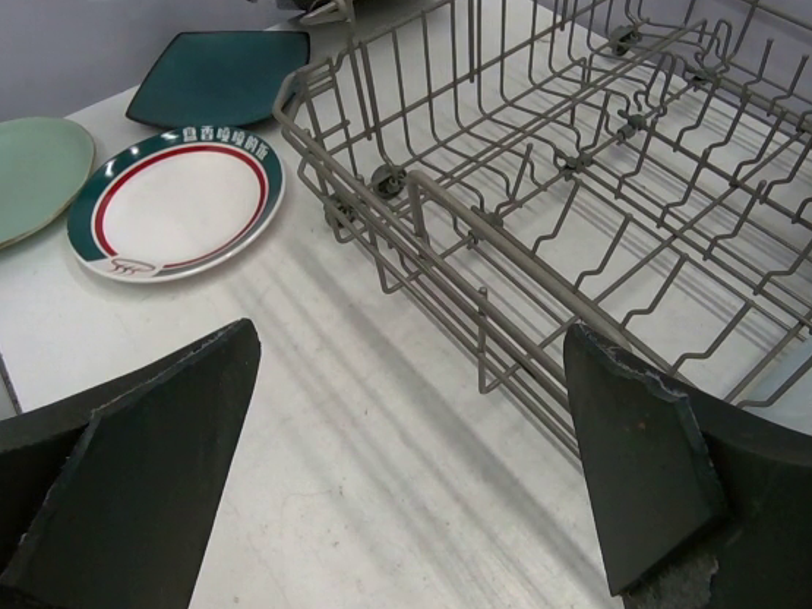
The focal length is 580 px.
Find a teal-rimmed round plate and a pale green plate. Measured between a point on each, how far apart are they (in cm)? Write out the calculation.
Teal-rimmed round plate: pixel (179, 204), depth ≈ 54.7 cm
Pale green plate: pixel (18, 177), depth ≈ 58.2 cm
Gap across the image ≈ 18.6 cm
Depth gap = 58.2 - 54.7 = 3.5 cm
Total distance = √(gap across the image² + depth gap²) = √(18.6² + 3.5²) = 18.9 cm
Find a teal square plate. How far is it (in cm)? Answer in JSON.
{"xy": [221, 72], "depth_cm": 65.2}
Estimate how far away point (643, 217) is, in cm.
50.2
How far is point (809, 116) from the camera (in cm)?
55.5
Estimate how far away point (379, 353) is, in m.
0.45
